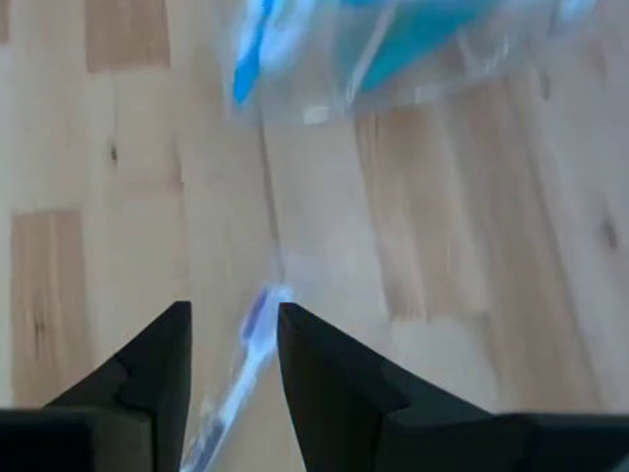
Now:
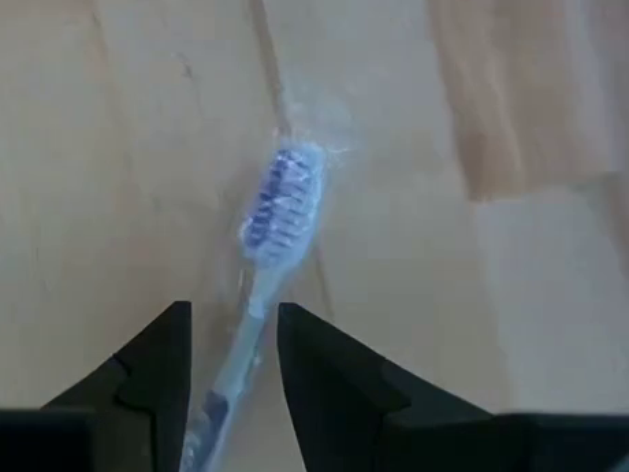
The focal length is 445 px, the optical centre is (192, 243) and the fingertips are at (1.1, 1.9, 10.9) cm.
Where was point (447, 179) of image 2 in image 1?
[376, 307]
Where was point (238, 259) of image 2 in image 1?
[237, 345]
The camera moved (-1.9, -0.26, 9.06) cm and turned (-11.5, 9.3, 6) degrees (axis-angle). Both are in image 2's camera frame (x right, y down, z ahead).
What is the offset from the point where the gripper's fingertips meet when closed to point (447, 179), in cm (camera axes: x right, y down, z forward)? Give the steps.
In image 1: (376, 307)
Lens distortion: small
With the camera's turn undone = (376, 307) rotated by (11.5, -9.3, -6) degrees = (296, 201)
Parallax in x = 296 - 447 = -151 px
Pixels from centre = 296 - 192 = 104 px
Depth = (focal length · move right - pixels from centre · move ahead) / parallax = (445 · (-1.9) - 104 · 9.06) / (-151) = (-845.5 - 942.24) / (-151) = -1787.74 / (-151) = 11.8 cm
Right of the camera = (x - centre x) · depth / focal length = (447 - 192) · 11.8 / 445 = 6.8 cm
Down from the camera = (y - centre y) · depth / focal length = (179 - 243) · 11.8 / 445 = -1.7 cm
Offset = (right, down, depth) - fingertips = (6.8, -1.7, 11.8) - (1.1, 1.9, 10.9) = (5.7, -3.6, 0.9) cm
Is that point where the fingertips would close? no
